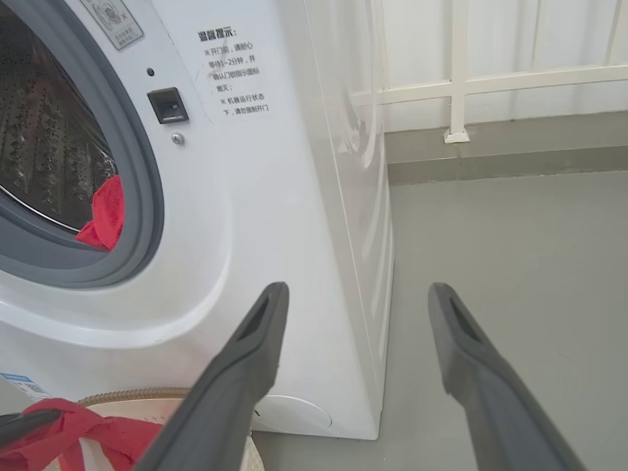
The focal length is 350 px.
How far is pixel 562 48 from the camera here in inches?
30.62

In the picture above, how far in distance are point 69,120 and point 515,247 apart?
82.1cm

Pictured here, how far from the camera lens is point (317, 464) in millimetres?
436

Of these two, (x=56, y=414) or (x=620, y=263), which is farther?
(x=620, y=263)

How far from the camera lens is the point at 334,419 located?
0.40 metres

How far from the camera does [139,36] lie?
0.21 meters

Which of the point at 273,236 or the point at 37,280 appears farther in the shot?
the point at 37,280

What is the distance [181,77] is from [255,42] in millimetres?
63

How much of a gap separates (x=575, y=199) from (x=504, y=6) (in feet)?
1.58

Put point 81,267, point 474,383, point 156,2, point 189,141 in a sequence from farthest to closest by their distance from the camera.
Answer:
point 81,267, point 189,141, point 156,2, point 474,383

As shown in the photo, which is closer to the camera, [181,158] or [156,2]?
[156,2]

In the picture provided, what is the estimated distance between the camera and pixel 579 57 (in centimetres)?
77.9

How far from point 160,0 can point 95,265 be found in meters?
0.27

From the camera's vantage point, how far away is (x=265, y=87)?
0.625 ft

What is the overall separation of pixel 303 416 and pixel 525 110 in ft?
3.19

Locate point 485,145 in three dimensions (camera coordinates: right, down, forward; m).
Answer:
(0.455, -0.238, 0.889)

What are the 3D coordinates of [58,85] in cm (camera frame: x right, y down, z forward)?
(-39.0, -23.0, 55.8)

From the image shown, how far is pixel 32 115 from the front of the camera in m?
0.53

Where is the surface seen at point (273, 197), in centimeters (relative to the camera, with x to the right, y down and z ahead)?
(-2.5, -2.4, 23.1)

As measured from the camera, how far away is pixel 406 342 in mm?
553

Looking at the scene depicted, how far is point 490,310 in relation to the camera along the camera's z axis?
0.57 metres

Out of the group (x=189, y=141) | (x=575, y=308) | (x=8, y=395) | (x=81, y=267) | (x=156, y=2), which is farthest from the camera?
(x=8, y=395)
